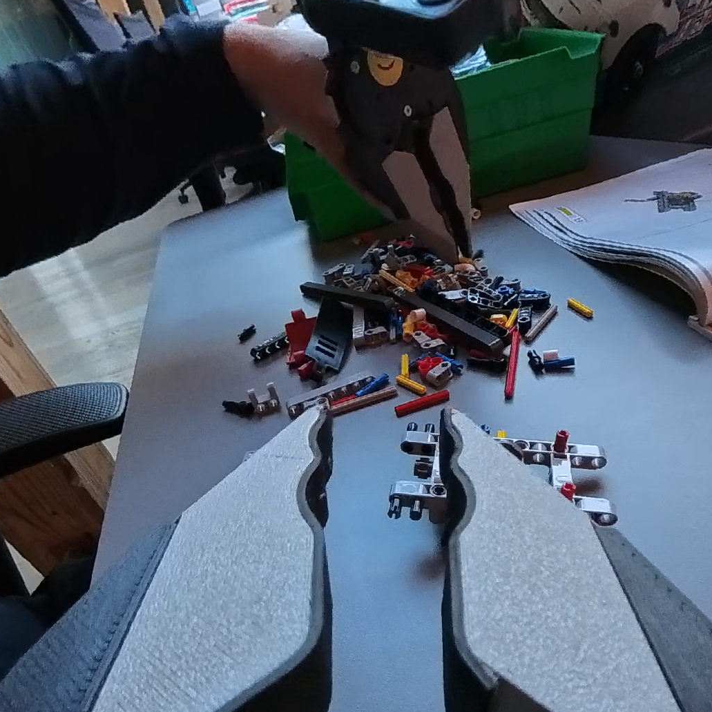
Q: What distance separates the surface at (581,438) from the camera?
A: around 251 mm
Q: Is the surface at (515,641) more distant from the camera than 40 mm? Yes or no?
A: yes
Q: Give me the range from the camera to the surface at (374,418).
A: around 307 mm
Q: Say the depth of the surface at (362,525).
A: around 239 mm
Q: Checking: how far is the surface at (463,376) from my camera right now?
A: around 321 mm
